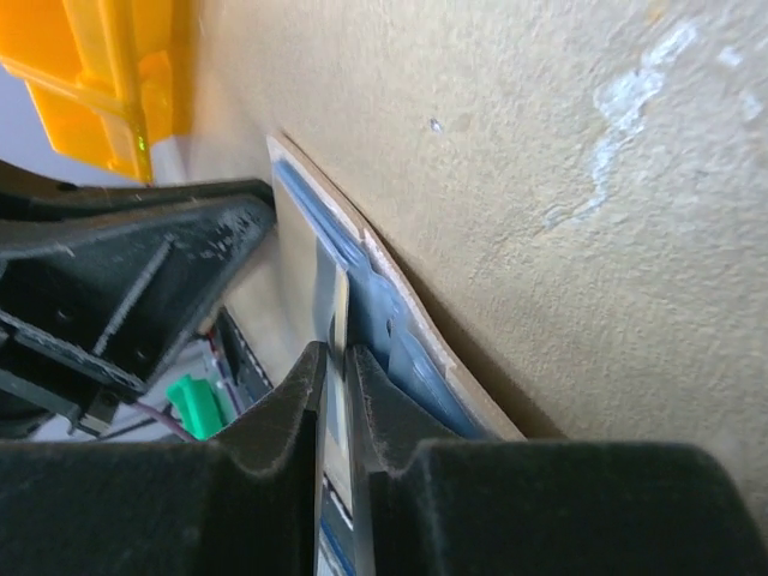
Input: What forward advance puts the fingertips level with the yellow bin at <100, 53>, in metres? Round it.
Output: About 0.13 metres
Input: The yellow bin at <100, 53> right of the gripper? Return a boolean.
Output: False
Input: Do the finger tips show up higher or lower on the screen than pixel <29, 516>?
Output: Higher
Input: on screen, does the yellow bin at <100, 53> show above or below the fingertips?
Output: Above
